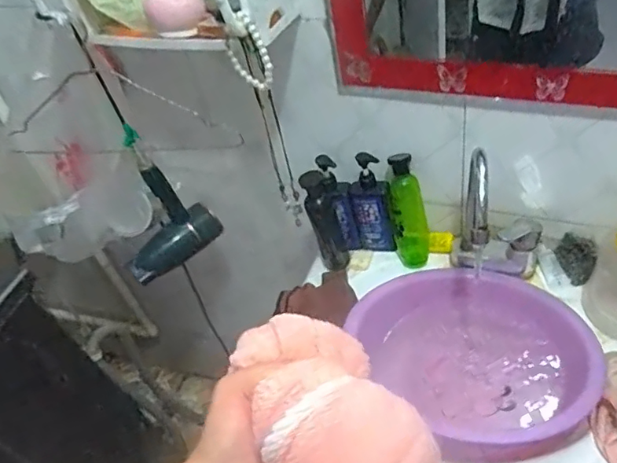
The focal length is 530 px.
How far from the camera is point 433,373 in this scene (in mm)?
779

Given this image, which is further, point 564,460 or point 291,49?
point 291,49

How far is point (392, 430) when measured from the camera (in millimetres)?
259

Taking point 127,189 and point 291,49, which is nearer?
point 291,49

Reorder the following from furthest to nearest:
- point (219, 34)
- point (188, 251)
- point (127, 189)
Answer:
point (188, 251), point (127, 189), point (219, 34)

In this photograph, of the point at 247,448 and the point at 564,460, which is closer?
the point at 247,448

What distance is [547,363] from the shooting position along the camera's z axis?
72.7 cm

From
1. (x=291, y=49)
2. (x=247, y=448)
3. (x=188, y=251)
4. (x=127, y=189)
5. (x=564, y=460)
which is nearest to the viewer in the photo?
(x=247, y=448)

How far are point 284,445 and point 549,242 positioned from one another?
0.71m

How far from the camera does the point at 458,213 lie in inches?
35.49

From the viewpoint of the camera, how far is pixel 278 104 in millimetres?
857

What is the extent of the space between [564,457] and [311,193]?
0.52 meters

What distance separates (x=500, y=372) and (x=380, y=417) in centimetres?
55.9

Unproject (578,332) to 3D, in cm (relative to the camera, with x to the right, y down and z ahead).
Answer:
(39.6, 14.8, 71.7)

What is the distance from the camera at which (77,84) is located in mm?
849

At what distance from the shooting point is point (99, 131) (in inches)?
34.97

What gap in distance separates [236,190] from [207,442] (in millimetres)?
869

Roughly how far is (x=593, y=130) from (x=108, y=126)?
716 mm

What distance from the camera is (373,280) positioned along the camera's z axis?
0.92 m

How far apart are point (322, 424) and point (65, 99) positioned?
76.7cm

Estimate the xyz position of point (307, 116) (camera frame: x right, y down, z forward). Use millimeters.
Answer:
(4, -178, 859)

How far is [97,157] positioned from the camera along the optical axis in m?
0.91

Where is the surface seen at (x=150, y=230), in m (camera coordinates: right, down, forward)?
(-0.284, 0.003, 1.036)
